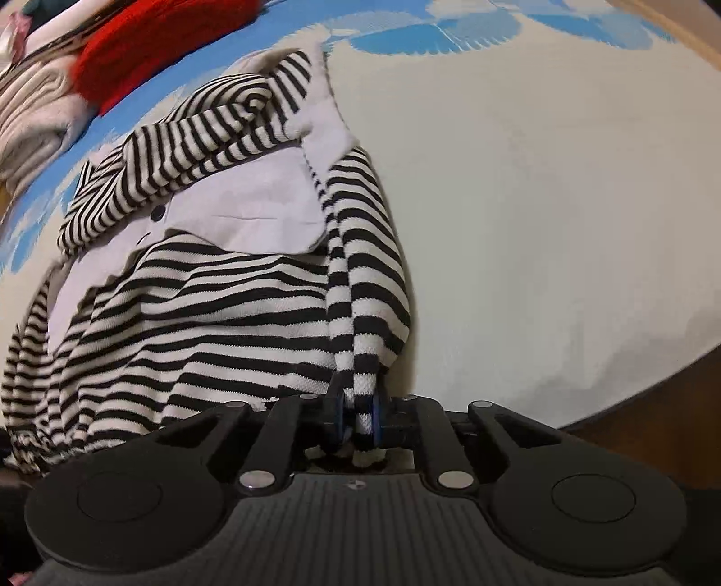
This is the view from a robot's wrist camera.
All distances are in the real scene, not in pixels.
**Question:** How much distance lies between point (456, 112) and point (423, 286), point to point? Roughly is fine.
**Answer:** ~18 cm.

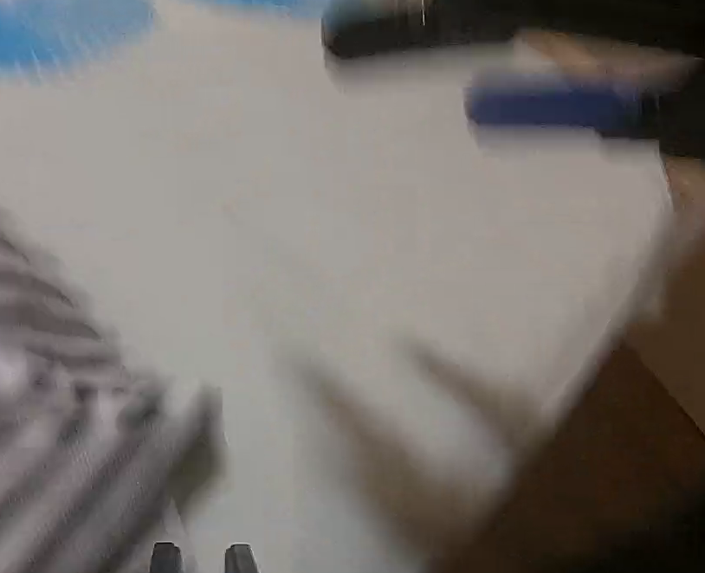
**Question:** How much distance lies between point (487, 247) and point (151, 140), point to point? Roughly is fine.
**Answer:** ~22 cm.

